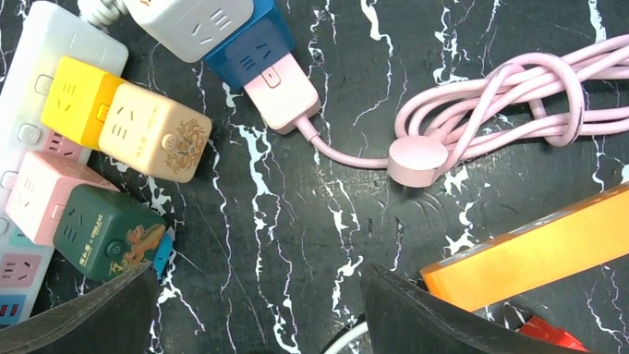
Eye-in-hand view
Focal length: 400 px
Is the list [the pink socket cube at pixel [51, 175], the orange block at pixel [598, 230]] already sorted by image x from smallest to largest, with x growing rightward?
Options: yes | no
yes
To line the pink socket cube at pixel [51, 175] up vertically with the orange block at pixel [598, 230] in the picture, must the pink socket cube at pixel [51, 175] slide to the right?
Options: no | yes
yes
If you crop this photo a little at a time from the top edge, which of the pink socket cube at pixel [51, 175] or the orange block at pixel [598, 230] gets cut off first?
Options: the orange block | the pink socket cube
the pink socket cube
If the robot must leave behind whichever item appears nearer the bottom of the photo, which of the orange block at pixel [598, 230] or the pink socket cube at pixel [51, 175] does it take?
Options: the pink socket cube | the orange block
the pink socket cube
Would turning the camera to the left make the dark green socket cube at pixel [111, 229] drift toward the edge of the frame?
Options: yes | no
no
